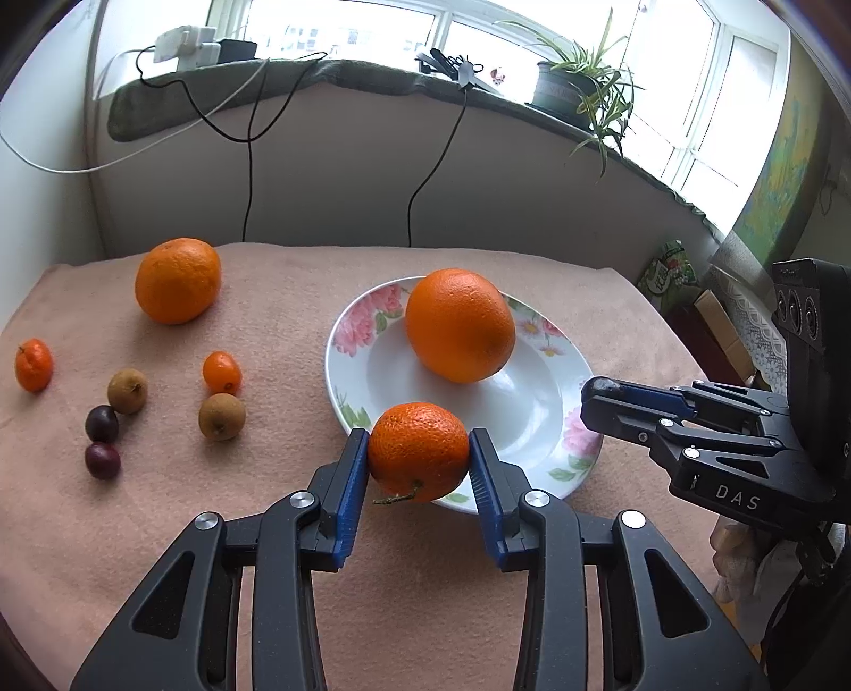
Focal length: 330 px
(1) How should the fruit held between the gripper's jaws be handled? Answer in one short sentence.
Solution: Grip it gently so that its skin isn't crushed or torn.
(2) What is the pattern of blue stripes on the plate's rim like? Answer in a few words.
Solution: No blue stripes; it has pink flowers.
(3) Which is the more distant of the large orange @ (x=460, y=326) and the tangerine @ (x=418, y=451)?
Solution: the large orange
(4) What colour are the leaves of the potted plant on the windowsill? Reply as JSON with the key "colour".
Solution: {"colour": "green"}
(5) Do you know how wide the large orange @ (x=460, y=326) is?
Solution: about 2.5 inches
